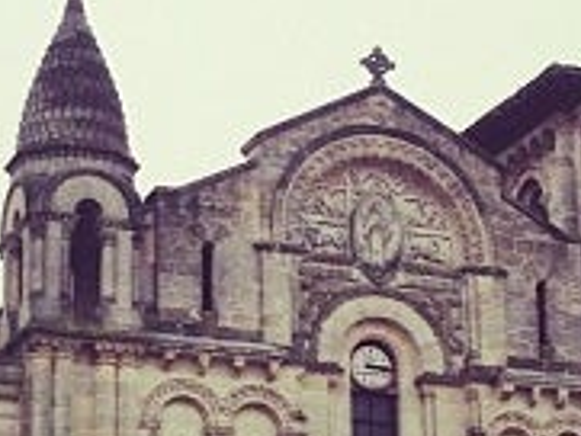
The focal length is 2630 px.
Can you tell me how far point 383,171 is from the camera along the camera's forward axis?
146ft

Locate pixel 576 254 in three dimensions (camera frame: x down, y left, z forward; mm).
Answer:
(635, -4911, 45261)

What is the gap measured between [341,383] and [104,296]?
4325mm

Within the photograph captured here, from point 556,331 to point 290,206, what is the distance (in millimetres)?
5139

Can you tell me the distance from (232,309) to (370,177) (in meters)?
3.70

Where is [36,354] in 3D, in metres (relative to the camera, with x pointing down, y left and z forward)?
(2.11, 3.93, 40.77)

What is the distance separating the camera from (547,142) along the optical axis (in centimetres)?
4692

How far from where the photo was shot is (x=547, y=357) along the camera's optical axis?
146 ft

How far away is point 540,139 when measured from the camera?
47143 millimetres

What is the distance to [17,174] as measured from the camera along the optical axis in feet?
143

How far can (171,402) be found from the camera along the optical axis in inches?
1638

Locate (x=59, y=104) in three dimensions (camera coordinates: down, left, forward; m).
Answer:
(-1.88, 3.81, 43.41)

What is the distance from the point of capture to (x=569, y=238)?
45.4m

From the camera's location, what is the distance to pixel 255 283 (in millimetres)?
42830

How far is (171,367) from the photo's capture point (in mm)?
41645

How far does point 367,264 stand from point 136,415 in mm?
5122

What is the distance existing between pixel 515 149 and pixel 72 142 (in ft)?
30.6

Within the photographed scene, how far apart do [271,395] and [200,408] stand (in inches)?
48.3
